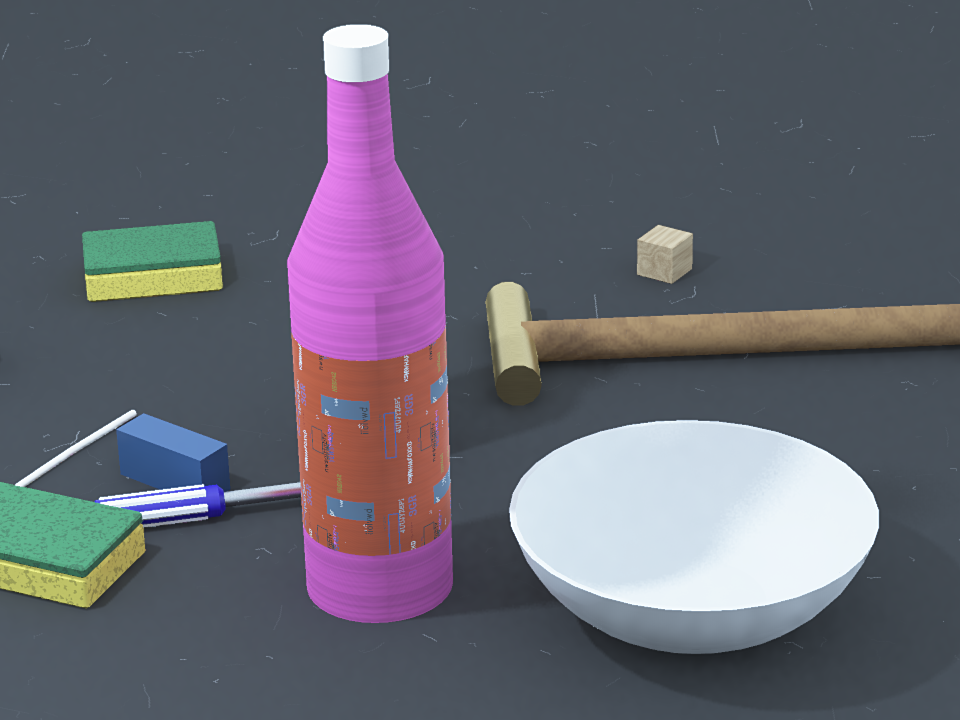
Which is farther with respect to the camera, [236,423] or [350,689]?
[236,423]

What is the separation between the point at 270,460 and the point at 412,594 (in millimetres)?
183

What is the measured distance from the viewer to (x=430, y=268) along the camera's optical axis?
1259mm

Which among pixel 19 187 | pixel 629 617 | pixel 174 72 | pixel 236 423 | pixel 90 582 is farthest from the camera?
pixel 174 72

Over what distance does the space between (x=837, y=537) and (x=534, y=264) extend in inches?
16.45

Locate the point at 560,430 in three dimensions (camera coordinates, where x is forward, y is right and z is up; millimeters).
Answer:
(1501, 46, -40)

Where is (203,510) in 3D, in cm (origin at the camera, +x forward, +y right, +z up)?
(141.2, -14.9, -8.1)

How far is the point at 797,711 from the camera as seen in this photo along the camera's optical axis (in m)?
1.254

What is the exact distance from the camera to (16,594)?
1359 millimetres

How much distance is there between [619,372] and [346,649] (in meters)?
0.325

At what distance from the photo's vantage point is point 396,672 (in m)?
1.290

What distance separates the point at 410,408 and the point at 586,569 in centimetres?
14.2

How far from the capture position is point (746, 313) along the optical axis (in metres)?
1.572

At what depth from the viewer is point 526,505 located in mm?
1335

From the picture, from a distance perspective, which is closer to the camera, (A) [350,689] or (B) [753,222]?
(A) [350,689]

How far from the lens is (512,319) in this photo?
5.146 ft

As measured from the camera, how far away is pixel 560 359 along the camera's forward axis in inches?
61.72

